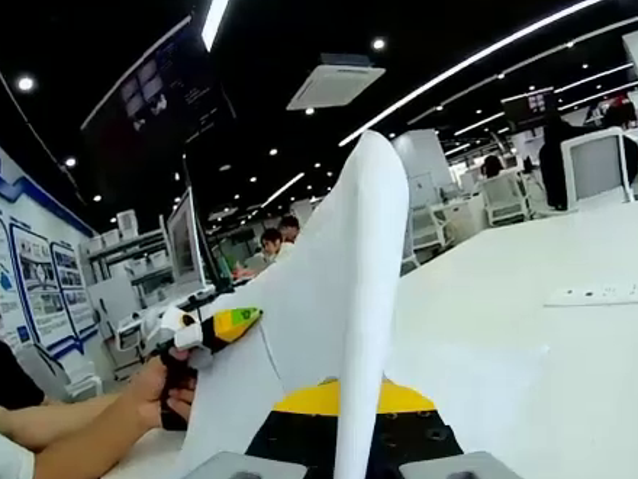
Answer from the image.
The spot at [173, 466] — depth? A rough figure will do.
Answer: Approximately 24 cm.
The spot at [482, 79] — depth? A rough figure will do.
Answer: Approximately 433 cm.
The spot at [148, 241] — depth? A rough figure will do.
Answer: Approximately 455 cm.
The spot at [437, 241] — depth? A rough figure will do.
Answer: Approximately 319 cm.
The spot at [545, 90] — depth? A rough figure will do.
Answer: Approximately 201 cm.
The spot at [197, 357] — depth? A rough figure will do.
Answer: Approximately 27 cm.
